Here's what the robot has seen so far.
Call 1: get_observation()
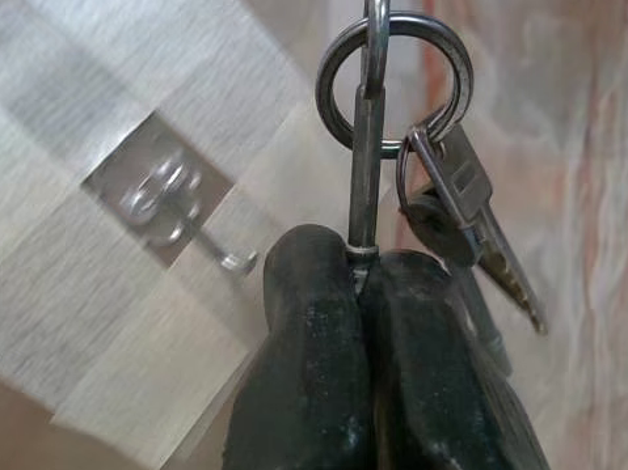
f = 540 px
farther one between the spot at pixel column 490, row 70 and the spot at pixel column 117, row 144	the spot at pixel column 490, row 70
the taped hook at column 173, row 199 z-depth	11.4cm
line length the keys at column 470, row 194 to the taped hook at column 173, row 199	6.1cm
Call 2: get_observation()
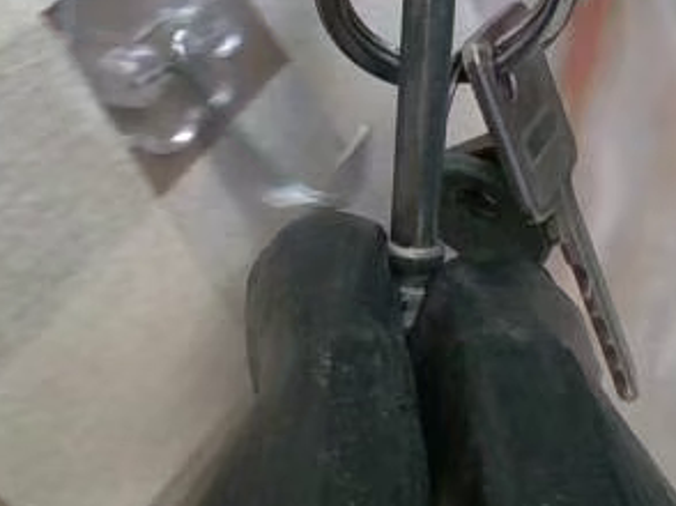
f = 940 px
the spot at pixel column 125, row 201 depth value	10.1cm
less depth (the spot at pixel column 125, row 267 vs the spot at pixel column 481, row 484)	the spot at pixel column 481, row 484
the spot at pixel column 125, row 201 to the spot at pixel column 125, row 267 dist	0.7cm
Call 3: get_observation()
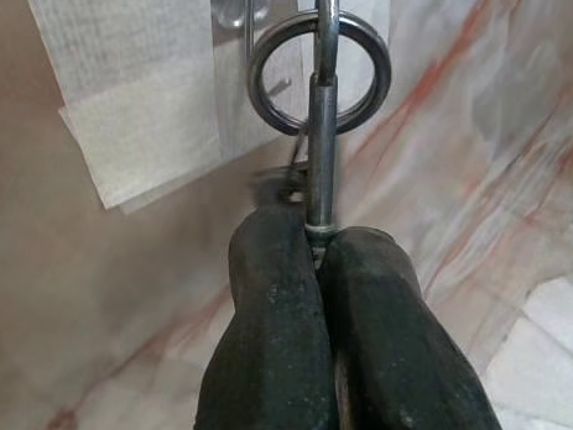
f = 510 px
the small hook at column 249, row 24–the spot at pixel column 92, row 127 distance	4.2cm
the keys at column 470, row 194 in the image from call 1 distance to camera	10.7cm
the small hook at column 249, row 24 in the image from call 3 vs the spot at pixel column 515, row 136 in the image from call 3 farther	the spot at pixel column 515, row 136 in the image from call 3
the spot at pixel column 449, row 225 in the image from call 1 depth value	10.8cm
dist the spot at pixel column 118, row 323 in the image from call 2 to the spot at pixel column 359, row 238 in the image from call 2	2.8cm
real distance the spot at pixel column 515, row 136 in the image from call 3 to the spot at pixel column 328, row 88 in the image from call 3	22.3cm
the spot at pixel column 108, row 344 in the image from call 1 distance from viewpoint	10.7cm
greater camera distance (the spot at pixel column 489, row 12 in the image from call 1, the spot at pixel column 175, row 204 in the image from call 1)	the spot at pixel column 489, row 12 in the image from call 1
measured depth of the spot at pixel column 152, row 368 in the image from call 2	11.0cm
